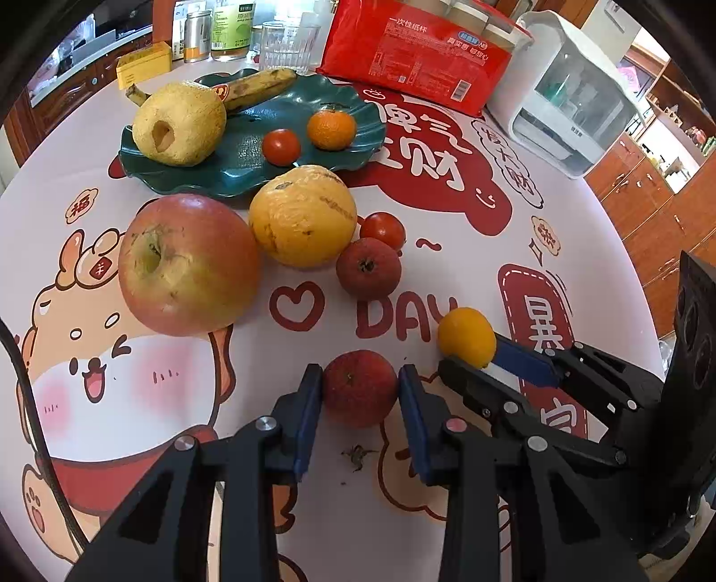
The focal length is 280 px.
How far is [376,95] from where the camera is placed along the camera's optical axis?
30.6 centimetres

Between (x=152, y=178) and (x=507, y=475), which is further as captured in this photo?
(x=152, y=178)

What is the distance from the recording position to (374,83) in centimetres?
31.1

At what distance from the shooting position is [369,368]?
0.355 feet

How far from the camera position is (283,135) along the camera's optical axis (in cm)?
16.5

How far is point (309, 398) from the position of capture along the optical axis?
0.093 meters

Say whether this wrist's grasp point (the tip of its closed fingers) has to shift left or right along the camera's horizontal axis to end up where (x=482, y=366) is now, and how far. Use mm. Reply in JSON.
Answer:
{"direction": "right", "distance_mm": 70}

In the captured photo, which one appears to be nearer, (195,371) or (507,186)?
(195,371)

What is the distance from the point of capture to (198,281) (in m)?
0.085

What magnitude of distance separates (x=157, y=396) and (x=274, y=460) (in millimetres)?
83

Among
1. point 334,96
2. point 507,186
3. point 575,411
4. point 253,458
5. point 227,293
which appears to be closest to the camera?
point 253,458

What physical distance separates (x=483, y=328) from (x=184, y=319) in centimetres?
14.0

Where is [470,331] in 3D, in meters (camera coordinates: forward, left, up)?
(0.134, -0.059, -0.015)

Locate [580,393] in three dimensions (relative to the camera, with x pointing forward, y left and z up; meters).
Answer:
(0.109, -0.125, -0.050)

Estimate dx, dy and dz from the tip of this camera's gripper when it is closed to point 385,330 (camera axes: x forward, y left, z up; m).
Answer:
(0.022, -0.016, 0.020)

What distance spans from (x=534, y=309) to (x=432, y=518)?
0.178 metres

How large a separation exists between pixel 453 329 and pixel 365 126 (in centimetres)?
19.5

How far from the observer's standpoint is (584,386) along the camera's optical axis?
10.6cm

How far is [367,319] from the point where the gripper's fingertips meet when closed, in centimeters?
3.4

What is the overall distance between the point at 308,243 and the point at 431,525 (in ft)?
0.527

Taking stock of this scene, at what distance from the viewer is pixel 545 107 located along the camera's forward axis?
28.7 cm

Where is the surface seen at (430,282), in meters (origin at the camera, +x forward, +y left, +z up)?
(0.176, -0.049, 0.014)

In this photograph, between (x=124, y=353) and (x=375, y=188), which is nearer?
(x=124, y=353)

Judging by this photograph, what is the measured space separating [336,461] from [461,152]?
0.334 meters

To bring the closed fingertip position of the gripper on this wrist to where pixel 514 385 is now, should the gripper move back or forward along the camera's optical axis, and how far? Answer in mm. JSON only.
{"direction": "forward", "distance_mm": 29}

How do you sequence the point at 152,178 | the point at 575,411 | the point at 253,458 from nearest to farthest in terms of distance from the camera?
the point at 253,458, the point at 152,178, the point at 575,411

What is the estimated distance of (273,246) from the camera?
0.122 meters
